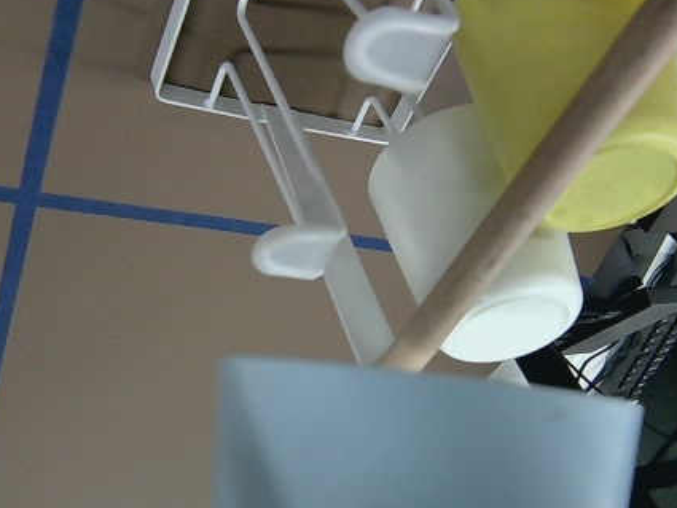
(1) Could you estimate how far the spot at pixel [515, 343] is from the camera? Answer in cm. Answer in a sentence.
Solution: From where the picture was taken, the spot at pixel [515, 343] is about 28.5 cm away.
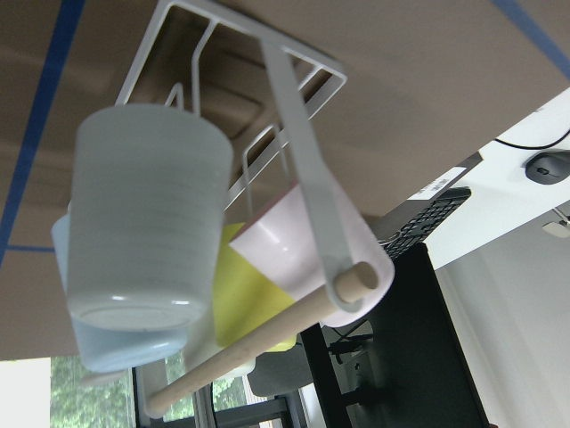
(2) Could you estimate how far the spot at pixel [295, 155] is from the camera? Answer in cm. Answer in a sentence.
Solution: From where the picture was taken, the spot at pixel [295, 155] is about 20.3 cm away.
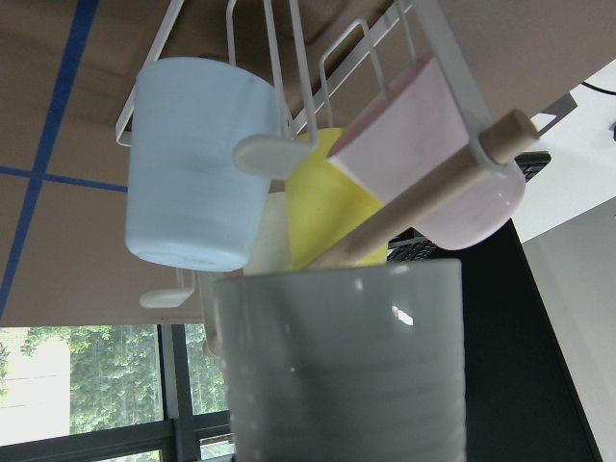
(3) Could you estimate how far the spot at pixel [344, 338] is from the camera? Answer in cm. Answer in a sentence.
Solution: From where the picture was taken, the spot at pixel [344, 338] is about 9.4 cm away.
